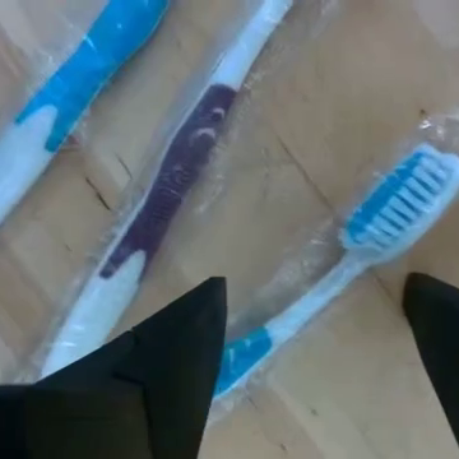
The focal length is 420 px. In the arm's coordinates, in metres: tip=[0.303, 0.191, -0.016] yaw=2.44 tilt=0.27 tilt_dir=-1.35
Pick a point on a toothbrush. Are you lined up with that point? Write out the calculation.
Toothbrush: at (12, 166)
Spot straight below the gripper: (328, 295)
Offset right in the image ≈ -0.077 m
Offset up in the image ≈ 0.034 m
Image right, in the arm's axes = (cos(yaw), sin(yaw)) = (cos(2.44), sin(2.44)) = (-0.764, 0.645)
Image up, in the arm's axes = (-sin(yaw), cos(yaw)) = (-0.645, -0.764)
Move = offset right · image right + offset up · image up = -0.077 · (-0.764, 0.645) + 0.034 · (-0.645, -0.764) = (0.037, -0.076) m
New position = tip + move = (0.303, 0.191) + (0.037, -0.076) = (0.340, 0.115) m
Distance to move = √(0.037² + (-0.076)²) = 0.085 m
Lined up (within 0.02 m)? 0.085 ≥ 0.02, so no
